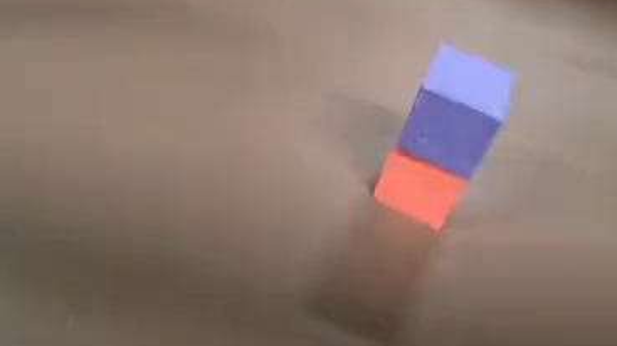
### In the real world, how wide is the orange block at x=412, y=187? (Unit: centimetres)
5.9 cm

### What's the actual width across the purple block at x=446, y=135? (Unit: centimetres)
5.7 cm

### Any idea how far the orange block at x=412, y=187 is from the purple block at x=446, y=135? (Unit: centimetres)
6.3 cm

